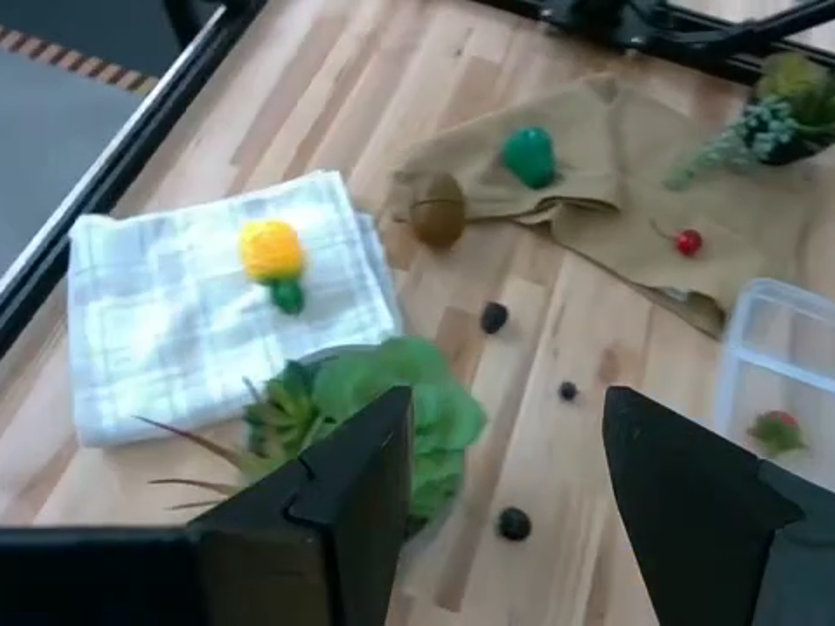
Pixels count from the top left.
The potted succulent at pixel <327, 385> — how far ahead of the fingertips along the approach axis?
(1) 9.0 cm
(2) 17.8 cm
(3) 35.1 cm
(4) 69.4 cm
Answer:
2
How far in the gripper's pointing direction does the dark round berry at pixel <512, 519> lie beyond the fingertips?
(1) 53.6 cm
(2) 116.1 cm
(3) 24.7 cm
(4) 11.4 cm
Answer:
3
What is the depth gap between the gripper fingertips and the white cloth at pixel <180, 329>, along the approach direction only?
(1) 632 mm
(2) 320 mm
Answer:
2
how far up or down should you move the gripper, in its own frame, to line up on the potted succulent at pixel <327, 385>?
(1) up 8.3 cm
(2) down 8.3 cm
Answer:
2
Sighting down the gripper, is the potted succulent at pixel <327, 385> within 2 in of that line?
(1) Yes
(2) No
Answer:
2
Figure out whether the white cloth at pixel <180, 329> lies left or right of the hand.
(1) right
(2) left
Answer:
2
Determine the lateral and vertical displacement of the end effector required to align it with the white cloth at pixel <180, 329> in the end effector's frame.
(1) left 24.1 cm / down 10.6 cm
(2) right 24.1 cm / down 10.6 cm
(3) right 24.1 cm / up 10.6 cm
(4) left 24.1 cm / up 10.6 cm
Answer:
1
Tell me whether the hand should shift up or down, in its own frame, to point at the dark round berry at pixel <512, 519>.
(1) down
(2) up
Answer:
1
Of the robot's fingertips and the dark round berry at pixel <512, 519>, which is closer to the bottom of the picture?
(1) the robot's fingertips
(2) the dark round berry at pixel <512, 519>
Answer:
2
